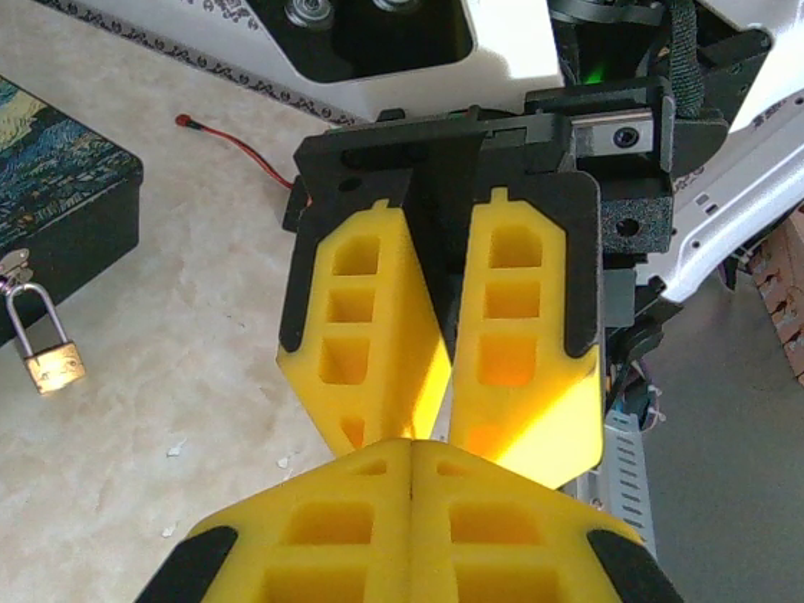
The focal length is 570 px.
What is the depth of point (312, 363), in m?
0.114
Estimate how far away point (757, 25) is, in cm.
23.9
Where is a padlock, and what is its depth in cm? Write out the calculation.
Pixel: (53, 366)
Opposite edges: (15, 286), (65, 385)
Apparent span = √((65 - 15)² + (385 - 286)²) = 111 px
Real span ≈ 7.2 cm
Distance = focal length · real span / apparent span = 570 · 7.2 / 111 = 37.0 cm
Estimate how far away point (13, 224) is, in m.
0.353
